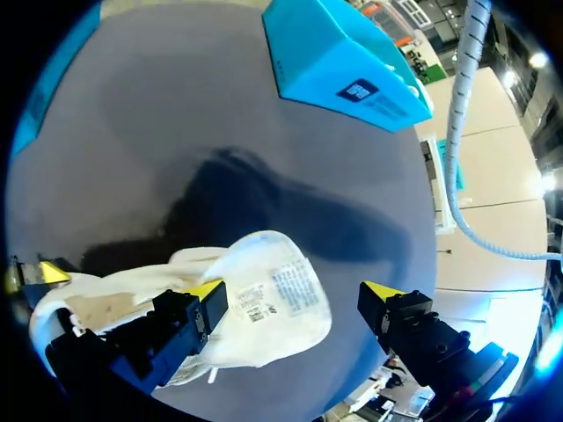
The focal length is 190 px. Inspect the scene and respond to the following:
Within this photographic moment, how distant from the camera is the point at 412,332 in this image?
52mm

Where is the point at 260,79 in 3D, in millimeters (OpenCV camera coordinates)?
(-50, -206, 220)

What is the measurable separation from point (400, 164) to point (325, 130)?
11.33 inches

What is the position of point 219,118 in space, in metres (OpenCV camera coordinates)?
(-0.089, -0.118, 0.188)

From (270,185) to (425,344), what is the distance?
21.1 cm

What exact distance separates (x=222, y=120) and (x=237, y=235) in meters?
0.139

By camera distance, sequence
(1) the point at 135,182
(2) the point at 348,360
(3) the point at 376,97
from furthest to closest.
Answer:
1. (2) the point at 348,360
2. (3) the point at 376,97
3. (1) the point at 135,182

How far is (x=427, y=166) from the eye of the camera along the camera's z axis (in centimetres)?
120.2

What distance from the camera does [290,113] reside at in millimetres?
245

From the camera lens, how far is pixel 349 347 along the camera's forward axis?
0.921ft

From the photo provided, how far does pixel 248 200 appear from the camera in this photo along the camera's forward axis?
20.4 centimetres

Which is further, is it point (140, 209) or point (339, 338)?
point (339, 338)

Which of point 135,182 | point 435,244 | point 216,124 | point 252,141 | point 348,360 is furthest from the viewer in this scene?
point 435,244

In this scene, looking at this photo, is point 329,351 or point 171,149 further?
point 329,351

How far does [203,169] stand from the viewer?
0.178 m

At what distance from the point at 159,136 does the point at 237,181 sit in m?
0.108

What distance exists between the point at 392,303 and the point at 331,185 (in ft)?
0.727

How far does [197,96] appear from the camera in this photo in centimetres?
17.1

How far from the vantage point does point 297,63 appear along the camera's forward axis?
188 mm

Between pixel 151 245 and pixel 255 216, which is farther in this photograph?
pixel 255 216

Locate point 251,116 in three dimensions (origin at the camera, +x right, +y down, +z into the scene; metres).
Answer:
(-0.055, -0.129, 0.210)

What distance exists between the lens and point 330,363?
25.3 cm

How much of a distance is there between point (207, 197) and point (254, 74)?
0.200 m
